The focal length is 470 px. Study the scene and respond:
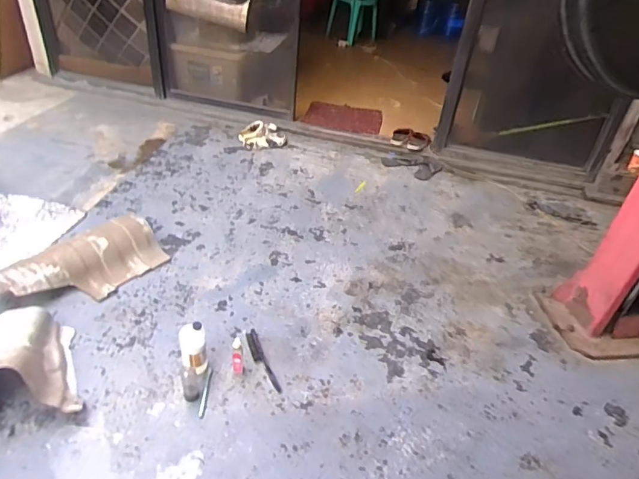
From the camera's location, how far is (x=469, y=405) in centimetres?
160.0

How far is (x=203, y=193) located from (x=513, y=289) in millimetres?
1527

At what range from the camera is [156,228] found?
2.138 meters

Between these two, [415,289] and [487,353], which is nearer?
[487,353]

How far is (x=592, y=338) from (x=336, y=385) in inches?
39.03

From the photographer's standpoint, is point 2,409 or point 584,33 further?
point 2,409

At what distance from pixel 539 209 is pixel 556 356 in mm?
953

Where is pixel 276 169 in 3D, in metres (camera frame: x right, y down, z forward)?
(-0.245, -0.393, 2.630)

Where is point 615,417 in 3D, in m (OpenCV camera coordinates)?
(0.956, 0.575, 1.598)

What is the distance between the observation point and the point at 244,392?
155.2cm

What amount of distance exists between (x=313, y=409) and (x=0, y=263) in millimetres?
1465

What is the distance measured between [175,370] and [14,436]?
1.655 feet

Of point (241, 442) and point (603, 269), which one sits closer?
point (241, 442)

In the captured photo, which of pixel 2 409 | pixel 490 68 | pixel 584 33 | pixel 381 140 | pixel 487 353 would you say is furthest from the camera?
pixel 381 140

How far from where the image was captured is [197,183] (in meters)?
2.472

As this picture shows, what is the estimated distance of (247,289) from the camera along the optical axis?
1.909 metres

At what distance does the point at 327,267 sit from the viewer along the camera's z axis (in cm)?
204.7

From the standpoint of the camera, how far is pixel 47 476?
4.309ft

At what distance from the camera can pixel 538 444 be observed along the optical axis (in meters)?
1.511

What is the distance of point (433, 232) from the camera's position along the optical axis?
2.294m

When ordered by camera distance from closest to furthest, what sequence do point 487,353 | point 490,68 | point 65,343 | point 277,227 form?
1. point 65,343
2. point 487,353
3. point 277,227
4. point 490,68

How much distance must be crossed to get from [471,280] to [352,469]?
999mm

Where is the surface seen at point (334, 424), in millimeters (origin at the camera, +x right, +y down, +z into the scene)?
(46, 580, 1491)
